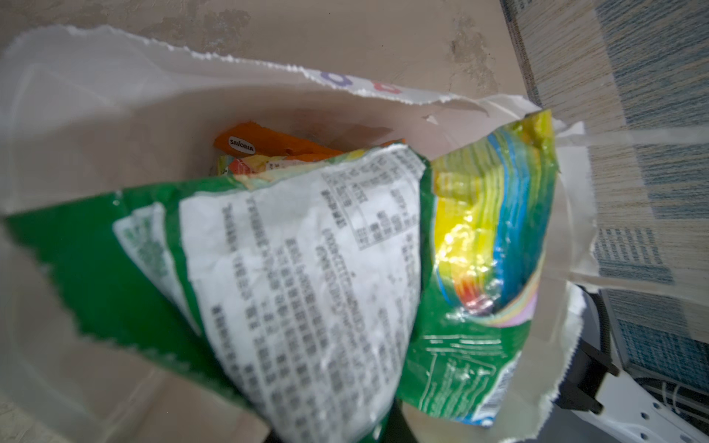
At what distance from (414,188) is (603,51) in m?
0.59

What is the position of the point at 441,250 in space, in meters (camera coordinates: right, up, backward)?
(0.029, -0.010, -0.070)

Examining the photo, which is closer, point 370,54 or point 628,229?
point 370,54

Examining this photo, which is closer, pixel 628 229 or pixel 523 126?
pixel 523 126

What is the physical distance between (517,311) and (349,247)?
5.9cm

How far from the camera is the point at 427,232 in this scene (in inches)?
2.75

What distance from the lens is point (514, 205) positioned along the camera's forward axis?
74 mm

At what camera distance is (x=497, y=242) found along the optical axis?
73 millimetres

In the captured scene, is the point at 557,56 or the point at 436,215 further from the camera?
the point at 557,56

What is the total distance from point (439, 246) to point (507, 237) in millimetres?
22

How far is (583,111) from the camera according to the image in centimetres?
45.6

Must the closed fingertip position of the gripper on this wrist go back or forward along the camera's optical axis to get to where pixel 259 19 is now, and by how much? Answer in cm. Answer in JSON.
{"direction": "forward", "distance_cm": 24.9}

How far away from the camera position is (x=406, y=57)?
40.8 centimetres

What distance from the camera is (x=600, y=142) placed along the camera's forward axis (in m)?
0.45

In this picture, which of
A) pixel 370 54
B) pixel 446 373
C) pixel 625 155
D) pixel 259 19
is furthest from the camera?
pixel 625 155

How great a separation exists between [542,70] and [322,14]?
0.45 m

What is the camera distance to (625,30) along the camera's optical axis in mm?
380

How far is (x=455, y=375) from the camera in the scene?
80 millimetres

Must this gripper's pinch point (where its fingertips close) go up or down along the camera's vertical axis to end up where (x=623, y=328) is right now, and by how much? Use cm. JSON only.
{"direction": "down", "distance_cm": 17.6}

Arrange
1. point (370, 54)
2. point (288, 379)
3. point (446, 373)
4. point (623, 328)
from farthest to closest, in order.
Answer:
point (623, 328) → point (370, 54) → point (446, 373) → point (288, 379)

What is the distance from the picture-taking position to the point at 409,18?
41.3 cm

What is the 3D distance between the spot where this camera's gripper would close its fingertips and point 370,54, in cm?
41.4

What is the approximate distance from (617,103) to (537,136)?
53.7cm

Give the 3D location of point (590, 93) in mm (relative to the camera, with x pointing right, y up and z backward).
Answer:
(445, 199, -439)

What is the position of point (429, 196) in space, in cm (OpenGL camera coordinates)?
(2.5, 0.5, -7.0)

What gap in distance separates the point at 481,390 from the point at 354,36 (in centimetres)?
43.3

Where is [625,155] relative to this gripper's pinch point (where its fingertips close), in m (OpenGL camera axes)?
(0.492, 0.145, -0.331)
